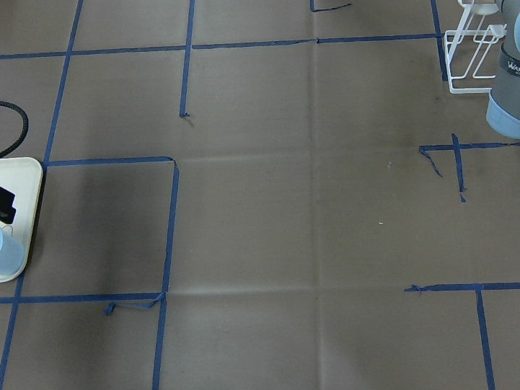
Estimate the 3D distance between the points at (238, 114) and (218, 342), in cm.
39.6
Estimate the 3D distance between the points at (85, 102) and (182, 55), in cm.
20.3
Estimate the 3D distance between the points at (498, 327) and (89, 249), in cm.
65.7
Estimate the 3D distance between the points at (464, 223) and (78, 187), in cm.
65.9
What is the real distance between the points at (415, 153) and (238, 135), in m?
0.316
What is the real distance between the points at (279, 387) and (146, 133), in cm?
49.0
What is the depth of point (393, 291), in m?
0.778
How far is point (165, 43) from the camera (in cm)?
100.1
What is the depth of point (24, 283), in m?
0.816
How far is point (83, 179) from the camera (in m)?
0.888
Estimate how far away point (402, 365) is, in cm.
73.8
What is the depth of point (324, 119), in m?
0.909
